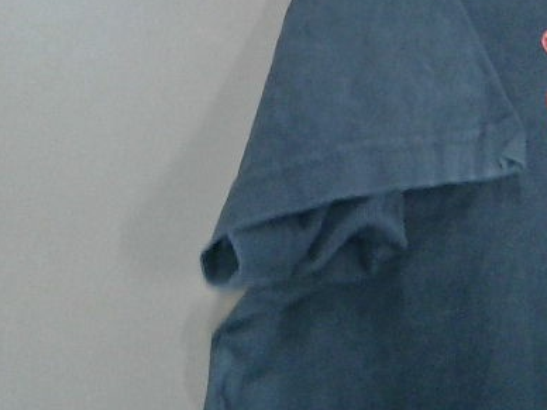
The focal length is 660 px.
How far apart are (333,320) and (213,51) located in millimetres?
118

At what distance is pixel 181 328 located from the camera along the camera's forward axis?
8.94 inches

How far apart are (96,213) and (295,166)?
0.233 ft

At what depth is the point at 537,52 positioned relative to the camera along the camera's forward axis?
314 millimetres

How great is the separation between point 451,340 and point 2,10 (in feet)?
0.693

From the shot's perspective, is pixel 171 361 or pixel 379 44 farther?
pixel 379 44

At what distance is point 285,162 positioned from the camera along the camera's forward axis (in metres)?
0.219

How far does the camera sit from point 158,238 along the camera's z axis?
9.24 inches

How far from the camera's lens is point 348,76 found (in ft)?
0.808

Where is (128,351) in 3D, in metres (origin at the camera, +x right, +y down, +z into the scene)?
(-0.047, 0.048, 0.220)

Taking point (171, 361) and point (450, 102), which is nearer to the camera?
point (171, 361)

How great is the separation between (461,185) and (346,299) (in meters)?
0.074

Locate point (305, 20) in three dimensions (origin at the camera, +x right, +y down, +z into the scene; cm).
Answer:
(1.2, -7.2, 25.4)

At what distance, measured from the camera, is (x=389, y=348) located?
245 mm

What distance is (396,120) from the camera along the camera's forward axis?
0.246 metres

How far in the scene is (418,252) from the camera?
261 mm

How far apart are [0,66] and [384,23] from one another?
14.7 centimetres

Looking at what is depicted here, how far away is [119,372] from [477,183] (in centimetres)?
16.2

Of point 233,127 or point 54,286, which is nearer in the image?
point 54,286

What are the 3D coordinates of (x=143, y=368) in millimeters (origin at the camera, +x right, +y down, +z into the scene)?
(-42, 53, 219)

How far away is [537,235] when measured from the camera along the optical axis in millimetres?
273
